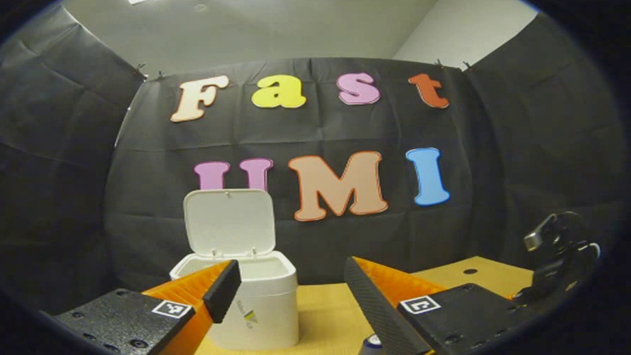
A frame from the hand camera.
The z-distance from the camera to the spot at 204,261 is forty-three centimetres.
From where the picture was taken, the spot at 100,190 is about sixty-three centimetres away.
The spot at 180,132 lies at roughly eighty-four centimetres from the camera.
